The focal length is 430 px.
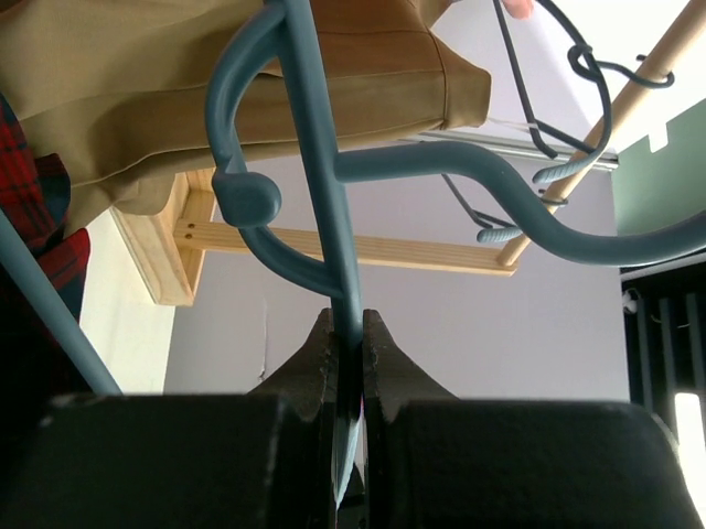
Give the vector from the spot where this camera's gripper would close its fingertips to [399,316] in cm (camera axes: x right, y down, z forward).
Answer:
(10.3, 9.5, 73.6)

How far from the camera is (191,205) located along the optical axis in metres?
0.736

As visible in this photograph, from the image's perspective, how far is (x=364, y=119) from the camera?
34.8 centimetres

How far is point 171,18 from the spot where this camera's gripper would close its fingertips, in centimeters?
24.6

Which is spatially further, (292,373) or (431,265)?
(431,265)

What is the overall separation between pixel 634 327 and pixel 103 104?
268.0 centimetres

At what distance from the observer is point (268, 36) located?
89 mm

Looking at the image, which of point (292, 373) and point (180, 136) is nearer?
point (292, 373)

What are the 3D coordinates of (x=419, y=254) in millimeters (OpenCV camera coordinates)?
(117, -13, 732)

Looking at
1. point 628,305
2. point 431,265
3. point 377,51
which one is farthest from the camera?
point 628,305

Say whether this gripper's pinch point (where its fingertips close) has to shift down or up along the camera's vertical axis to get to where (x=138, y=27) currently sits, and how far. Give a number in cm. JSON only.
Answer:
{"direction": "up", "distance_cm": 16.6}

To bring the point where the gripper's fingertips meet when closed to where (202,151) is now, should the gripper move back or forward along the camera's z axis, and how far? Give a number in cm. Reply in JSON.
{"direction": "forward", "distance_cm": 16.3}

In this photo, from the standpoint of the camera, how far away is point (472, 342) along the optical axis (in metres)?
0.897

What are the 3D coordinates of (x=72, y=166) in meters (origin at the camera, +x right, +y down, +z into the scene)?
(-0.191, -0.065, 0.296)

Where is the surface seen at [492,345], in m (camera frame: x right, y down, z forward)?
(0.299, 0.177, 0.902)

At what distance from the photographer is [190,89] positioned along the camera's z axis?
0.324 m

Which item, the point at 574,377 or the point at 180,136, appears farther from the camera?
the point at 574,377

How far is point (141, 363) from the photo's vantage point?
611 mm

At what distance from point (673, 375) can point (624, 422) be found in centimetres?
264.2

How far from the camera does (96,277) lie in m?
0.440

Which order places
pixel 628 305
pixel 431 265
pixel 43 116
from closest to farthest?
1. pixel 43 116
2. pixel 431 265
3. pixel 628 305

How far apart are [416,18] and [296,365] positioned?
35.5cm

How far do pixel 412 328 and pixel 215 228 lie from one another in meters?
0.432

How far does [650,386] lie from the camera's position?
85.13 inches

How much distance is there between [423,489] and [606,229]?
1167 millimetres

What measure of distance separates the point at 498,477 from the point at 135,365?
63.9 centimetres

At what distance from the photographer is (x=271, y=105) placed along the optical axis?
33.4cm
